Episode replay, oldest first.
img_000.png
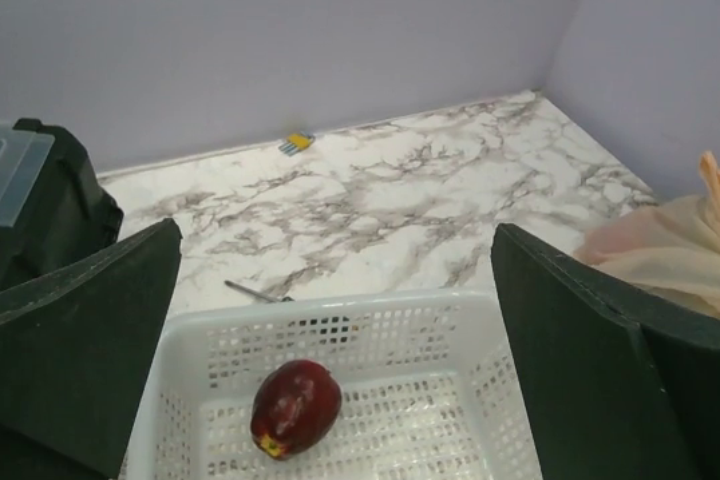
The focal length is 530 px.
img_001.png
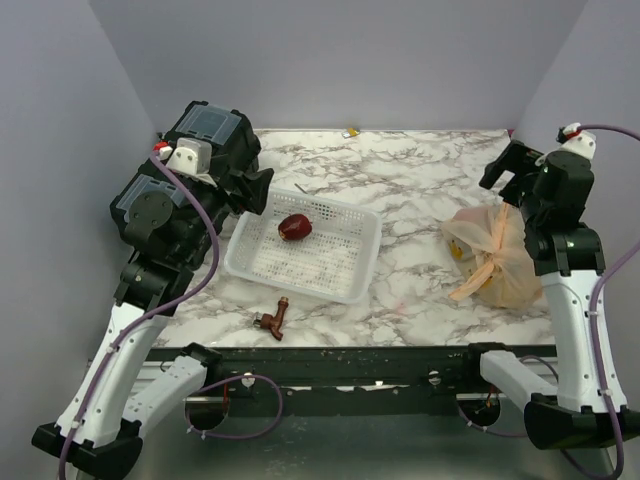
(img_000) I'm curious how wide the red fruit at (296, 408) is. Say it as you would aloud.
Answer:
Nine centimetres
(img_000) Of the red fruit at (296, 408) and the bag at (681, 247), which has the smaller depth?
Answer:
The red fruit
